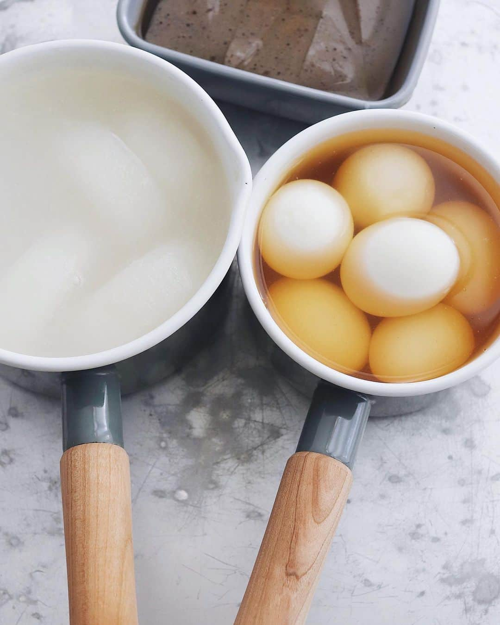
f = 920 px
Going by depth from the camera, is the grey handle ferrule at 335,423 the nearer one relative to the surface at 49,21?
Yes
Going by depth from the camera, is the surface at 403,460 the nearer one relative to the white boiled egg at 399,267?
No
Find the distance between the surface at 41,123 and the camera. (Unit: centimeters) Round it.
46 cm
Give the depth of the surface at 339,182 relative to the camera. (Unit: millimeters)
458 mm
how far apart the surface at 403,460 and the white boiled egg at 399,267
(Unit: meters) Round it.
0.12 m
